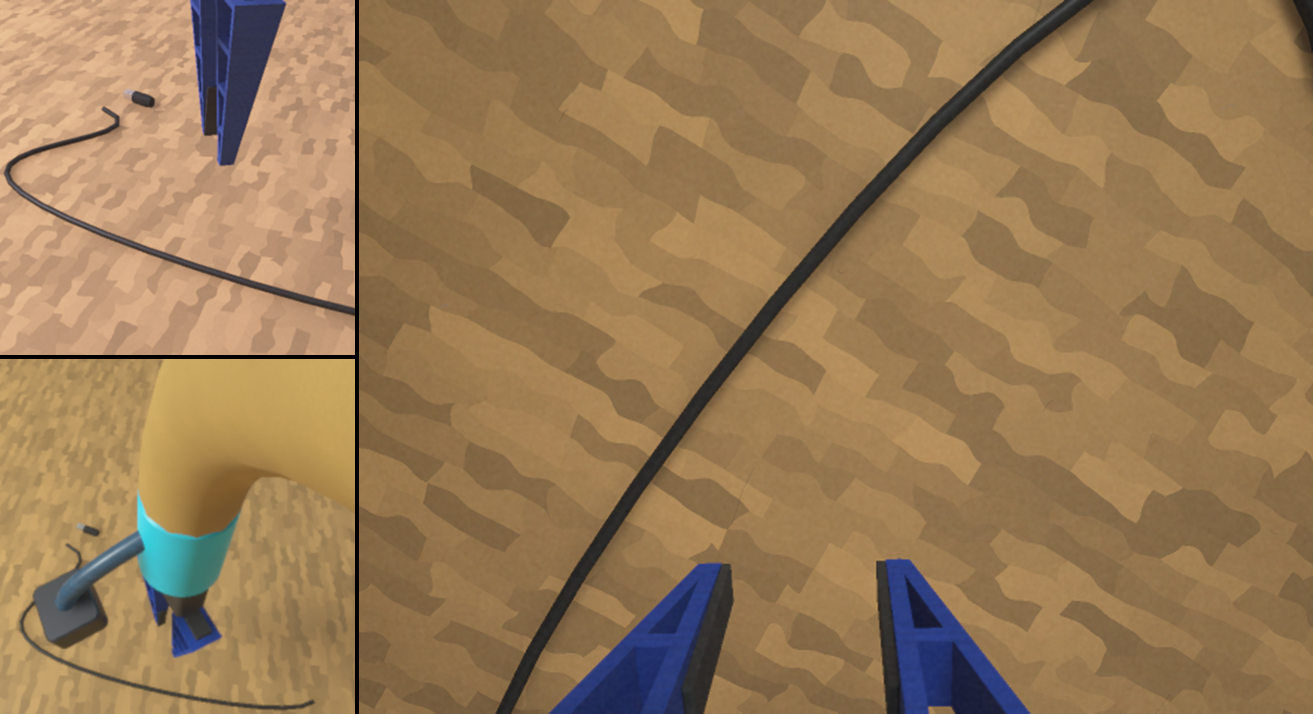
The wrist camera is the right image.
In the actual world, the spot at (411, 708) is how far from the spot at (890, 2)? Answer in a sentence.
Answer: Between the spot at (411, 708) and the spot at (890, 2), the distance is 281 mm.
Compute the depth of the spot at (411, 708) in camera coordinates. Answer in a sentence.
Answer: The z-distance from the camera to the spot at (411, 708) is 230 mm.
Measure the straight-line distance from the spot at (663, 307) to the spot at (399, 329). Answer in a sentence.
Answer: From the spot at (663, 307) to the spot at (399, 329) it is 81 mm.
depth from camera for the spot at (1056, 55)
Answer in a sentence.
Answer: The spot at (1056, 55) has a depth from the camera of 185 mm.
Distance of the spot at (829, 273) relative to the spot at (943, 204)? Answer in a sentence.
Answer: The Euclidean distance from the spot at (943, 204) to the spot at (829, 273) measures 39 mm.
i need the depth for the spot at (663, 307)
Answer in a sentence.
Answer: Along the camera's viewing axis, the spot at (663, 307) is 200 mm out.
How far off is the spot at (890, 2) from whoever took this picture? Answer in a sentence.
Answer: The camera sees the spot at (890, 2) at a depth of 181 mm.
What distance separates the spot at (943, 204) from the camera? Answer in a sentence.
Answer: The image puts the spot at (943, 204) at a depth of 194 mm.
